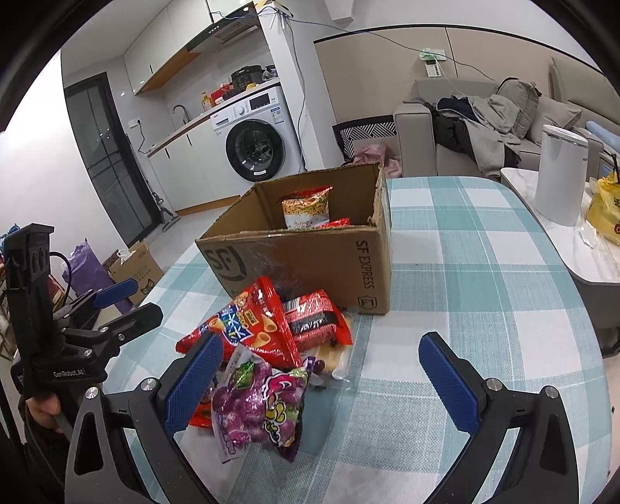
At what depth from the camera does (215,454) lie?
15.9cm

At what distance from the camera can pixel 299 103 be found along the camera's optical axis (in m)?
1.636

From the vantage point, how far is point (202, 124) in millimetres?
1744

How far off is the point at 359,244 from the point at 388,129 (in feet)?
6.916

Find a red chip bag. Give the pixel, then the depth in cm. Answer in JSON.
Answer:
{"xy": [248, 322], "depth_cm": 19.5}

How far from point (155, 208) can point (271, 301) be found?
3.171m

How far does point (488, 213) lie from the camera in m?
0.332

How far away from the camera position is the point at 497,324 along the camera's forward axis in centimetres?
19.1

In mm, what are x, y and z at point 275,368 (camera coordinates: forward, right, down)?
(180, -37, 82)

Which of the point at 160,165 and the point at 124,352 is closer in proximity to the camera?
the point at 124,352

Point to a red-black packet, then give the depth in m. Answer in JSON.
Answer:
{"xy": [313, 320], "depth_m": 0.206}

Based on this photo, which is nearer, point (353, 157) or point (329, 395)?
point (329, 395)

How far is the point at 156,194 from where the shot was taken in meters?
2.420

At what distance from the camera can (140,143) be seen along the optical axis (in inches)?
80.23

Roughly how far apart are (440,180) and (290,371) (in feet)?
1.632

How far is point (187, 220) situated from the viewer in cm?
254.5

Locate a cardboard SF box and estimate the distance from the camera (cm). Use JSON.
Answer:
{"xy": [310, 255], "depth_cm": 21.1}

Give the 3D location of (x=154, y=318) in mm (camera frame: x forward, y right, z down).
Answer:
(142, -124, 37)

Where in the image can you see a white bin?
[557, 174]

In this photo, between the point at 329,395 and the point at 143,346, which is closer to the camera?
the point at 329,395

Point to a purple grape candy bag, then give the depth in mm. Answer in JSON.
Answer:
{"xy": [259, 403], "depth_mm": 143}

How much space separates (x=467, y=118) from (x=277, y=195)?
1.346m
